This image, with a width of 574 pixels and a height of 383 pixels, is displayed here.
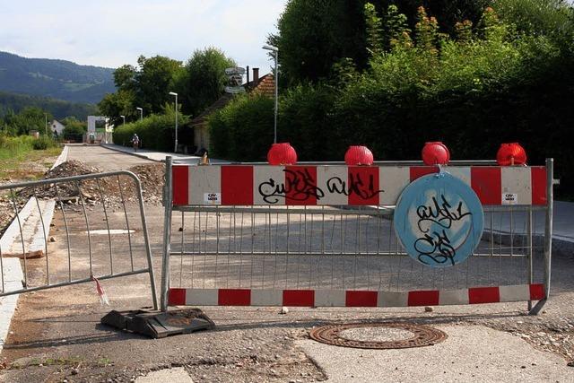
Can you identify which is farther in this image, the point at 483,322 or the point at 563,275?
the point at 563,275

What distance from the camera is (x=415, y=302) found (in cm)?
666

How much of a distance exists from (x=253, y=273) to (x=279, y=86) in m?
45.1

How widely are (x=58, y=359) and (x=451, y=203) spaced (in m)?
3.47

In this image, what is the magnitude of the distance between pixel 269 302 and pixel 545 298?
2.49m

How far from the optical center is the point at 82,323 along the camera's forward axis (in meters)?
6.61

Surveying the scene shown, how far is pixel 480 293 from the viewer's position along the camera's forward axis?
22.3ft

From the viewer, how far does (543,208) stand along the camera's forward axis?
7.02m

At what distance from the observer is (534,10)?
41875mm

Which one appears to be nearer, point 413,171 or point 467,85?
point 413,171

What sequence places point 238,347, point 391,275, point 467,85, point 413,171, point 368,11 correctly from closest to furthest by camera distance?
1. point 238,347
2. point 413,171
3. point 391,275
4. point 467,85
5. point 368,11

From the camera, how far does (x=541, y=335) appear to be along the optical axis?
20.0ft

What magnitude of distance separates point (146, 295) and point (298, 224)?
6.52 m

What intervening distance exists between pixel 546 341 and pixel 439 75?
15.4 meters

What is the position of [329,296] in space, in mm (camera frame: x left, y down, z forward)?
(-363, 895, 6621)

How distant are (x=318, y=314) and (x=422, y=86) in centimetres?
1499

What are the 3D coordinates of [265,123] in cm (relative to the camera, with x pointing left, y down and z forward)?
(107, -345, 3928)

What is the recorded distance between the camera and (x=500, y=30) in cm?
2358

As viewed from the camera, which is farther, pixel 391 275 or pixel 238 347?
pixel 391 275

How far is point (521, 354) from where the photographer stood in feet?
18.0

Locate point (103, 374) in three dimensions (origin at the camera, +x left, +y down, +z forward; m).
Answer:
(1.21, 1.20, 5.11)

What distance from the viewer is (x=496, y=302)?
272 inches

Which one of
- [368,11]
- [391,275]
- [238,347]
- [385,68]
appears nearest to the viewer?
[238,347]
